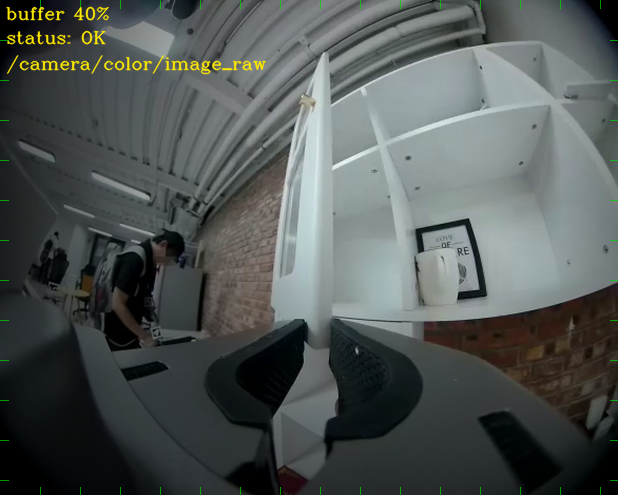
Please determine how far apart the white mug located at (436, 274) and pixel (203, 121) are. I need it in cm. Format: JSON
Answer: {"estimate_cm": 228.7}
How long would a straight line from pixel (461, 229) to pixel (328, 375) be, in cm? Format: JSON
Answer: {"estimate_cm": 57.1}
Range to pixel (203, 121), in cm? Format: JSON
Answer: {"estimate_cm": 131.1}
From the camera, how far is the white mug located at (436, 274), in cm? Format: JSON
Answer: {"estimate_cm": 20.9}
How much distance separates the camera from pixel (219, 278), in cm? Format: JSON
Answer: {"estimate_cm": 157.6}
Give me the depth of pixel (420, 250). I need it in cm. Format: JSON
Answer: {"estimate_cm": 37.8}
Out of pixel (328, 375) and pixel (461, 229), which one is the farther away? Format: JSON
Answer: {"estimate": "pixel (328, 375)"}
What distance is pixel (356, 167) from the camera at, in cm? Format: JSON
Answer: {"estimate_cm": 33.7}
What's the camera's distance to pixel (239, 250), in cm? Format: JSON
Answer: {"estimate_cm": 135.3}
